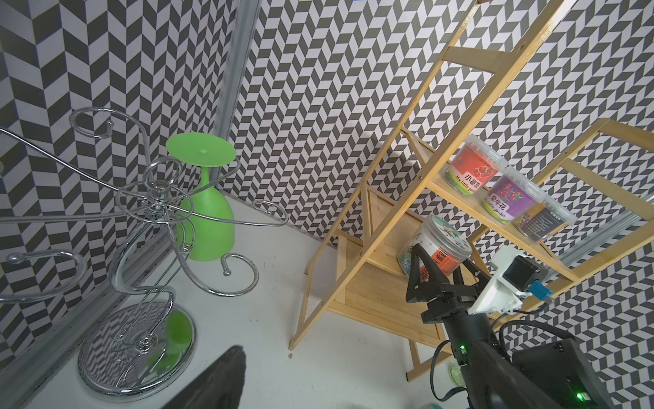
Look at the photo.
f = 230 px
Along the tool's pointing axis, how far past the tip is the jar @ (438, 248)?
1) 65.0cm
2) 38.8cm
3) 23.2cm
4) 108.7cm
3
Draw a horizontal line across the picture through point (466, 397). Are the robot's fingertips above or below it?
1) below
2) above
2
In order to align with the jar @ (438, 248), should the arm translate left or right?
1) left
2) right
2
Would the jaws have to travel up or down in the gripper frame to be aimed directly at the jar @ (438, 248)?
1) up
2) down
2
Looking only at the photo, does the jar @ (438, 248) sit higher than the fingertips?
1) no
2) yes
2
